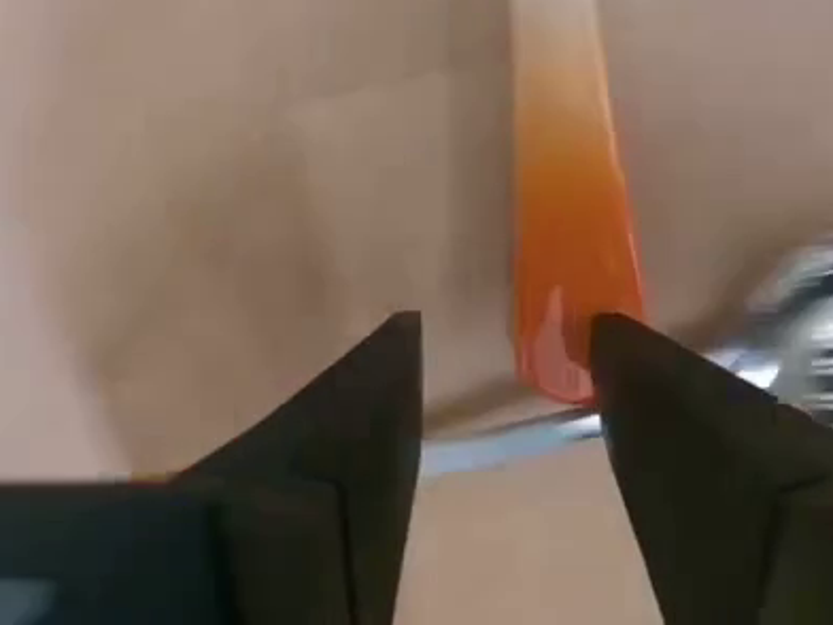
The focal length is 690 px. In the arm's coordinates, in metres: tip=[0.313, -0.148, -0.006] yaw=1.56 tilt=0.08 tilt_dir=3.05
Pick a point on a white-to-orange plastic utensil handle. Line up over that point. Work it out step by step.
White-to-orange plastic utensil handle: at (576, 281)
Where the gripper would land: (500, 354)
Offset right in the image ≈ 0.012 m
Offset up in the image ≈ 0.012 m
Image right, in the arm's axes = (cos(yaw), sin(yaw)) = (cos(1.56), sin(1.56)) = (0.011, 1.000)
Image up, in the arm's axes = (-sin(yaw), cos(yaw)) = (-1.000, 0.011)
Move = offset right × image right + offset up × image up = 0.012 × (0.011, 1.000) + 0.012 × (-1.000, 0.011) = (-0.012, 0.012) m
New position = tip + move = (0.313, -0.148) + (-0.012, 0.012) = (0.301, -0.136) m
Distance to move = √((-0.012)² + 0.012²) = 0.017 m
Lined up already (within 0.02 m)? 0.017 < 0.02, so yes
